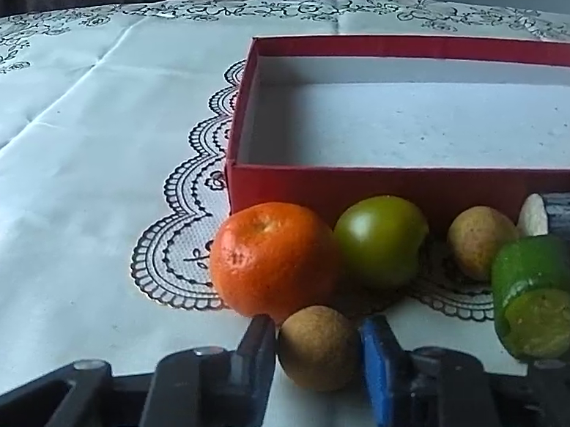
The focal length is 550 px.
What's the green round fruit at x=380, y=231's width? Use centimetres. Reply in plain English.
Probably around 3.2 centimeters.
What is the distance between the camera and the mandarin at x=274, y=258? Use centimetres. Reply in plain English.
About 17.4 centimeters from the camera.
